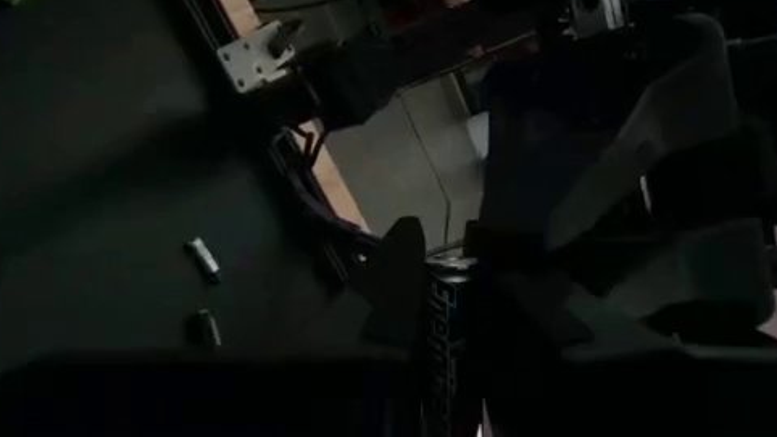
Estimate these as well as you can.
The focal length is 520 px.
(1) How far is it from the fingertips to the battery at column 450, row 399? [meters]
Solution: 0.035 m
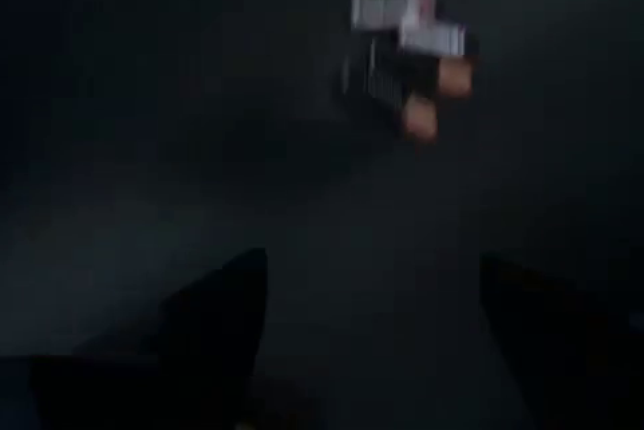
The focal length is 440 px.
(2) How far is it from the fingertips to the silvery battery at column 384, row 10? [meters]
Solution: 0.132 m
